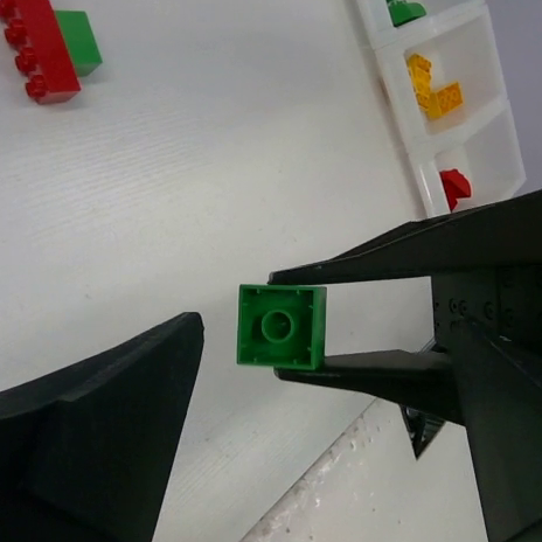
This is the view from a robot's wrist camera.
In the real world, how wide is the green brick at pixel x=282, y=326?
0.036 metres.

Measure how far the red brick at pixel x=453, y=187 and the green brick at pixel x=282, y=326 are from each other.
0.480 metres.

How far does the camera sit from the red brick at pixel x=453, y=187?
0.612 metres.

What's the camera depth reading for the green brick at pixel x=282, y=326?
0.186 metres.

